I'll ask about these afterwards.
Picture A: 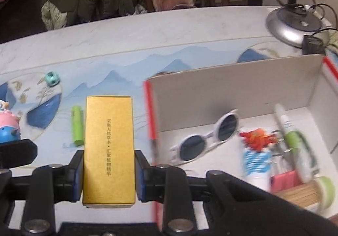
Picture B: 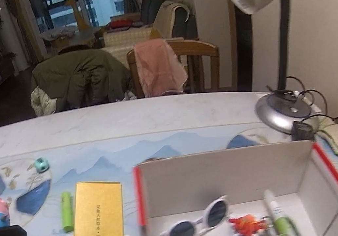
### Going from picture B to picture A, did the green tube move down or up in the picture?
up

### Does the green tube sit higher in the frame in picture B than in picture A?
no

